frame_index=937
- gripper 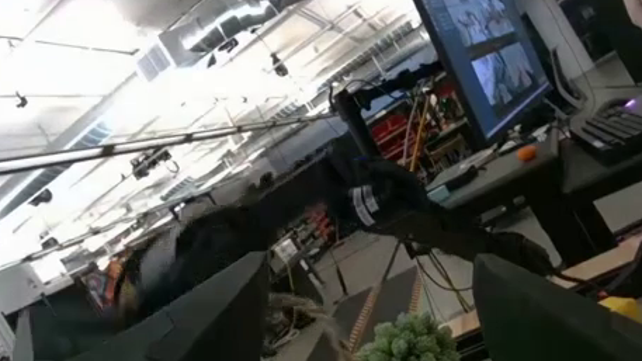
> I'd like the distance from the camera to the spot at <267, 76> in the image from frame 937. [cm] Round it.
The camera depth at the spot at <267, 76> in the image from frame 937 is 516 centimeters.
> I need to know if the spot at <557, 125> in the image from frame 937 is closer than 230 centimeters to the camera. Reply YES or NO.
YES
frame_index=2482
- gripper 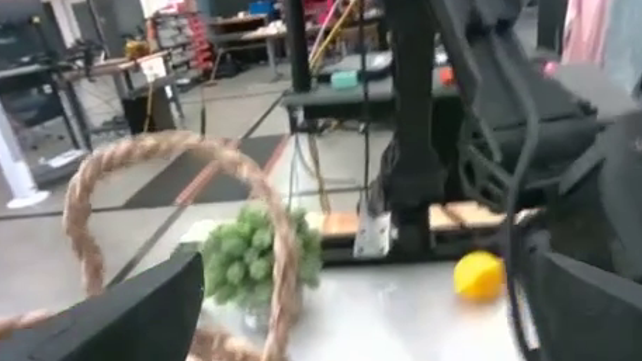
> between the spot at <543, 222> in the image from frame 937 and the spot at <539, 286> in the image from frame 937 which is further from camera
Ranking the spot at <543, 222> in the image from frame 937 and the spot at <539, 286> in the image from frame 937 by depth, the farther comes out as the spot at <543, 222> in the image from frame 937.
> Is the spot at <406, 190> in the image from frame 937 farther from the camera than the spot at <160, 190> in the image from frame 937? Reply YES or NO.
NO
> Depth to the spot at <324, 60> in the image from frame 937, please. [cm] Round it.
The distance between the lens and the spot at <324, 60> in the image from frame 937 is 512 centimeters.
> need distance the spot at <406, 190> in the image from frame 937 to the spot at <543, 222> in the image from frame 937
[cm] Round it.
The segment joining the spot at <406, 190> in the image from frame 937 and the spot at <543, 222> in the image from frame 937 has a length of 71 centimeters.
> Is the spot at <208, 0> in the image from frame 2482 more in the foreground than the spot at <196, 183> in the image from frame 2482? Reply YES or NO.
NO
